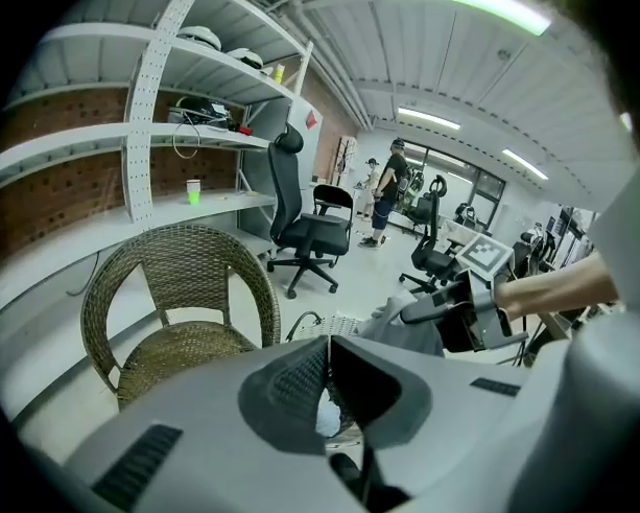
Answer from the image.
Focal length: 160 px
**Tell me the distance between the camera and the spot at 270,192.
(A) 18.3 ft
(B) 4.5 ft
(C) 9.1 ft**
B

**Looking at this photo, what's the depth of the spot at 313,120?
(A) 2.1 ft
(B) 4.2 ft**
B

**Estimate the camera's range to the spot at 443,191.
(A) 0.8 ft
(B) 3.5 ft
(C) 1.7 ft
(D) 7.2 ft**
B

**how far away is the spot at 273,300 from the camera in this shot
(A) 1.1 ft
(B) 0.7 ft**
A

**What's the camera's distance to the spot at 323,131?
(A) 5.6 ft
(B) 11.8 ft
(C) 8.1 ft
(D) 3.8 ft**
C

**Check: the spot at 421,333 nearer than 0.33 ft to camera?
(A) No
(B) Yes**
A

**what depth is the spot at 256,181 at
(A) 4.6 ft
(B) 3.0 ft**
A

